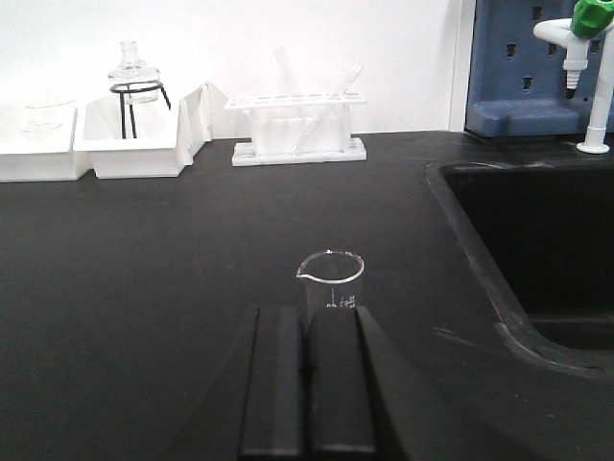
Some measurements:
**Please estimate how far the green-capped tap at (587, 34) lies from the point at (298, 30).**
Around 46.5cm.

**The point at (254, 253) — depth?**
The point at (254, 253) sits about 51.1cm away.

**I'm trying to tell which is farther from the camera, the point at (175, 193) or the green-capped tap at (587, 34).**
The farther one is the point at (175, 193).

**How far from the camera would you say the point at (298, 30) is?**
About 83.3cm from the camera.

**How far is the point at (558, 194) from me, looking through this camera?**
Looks like 70.8cm.

